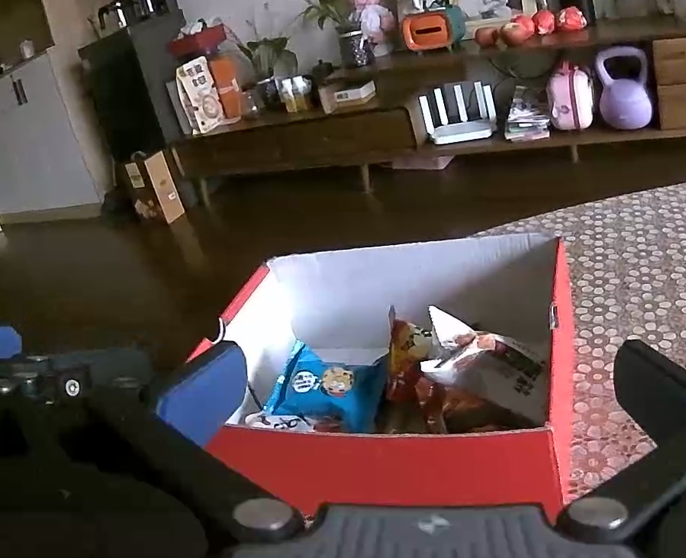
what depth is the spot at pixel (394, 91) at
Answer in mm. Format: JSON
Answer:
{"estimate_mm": 2003}
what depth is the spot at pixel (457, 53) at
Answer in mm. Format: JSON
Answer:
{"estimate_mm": 1771}
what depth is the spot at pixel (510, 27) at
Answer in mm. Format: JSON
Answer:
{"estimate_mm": 1633}
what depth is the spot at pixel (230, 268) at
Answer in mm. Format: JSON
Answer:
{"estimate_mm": 2027}
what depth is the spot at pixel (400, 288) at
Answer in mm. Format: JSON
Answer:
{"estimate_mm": 518}
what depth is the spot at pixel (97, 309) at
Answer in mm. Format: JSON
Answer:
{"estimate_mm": 2070}
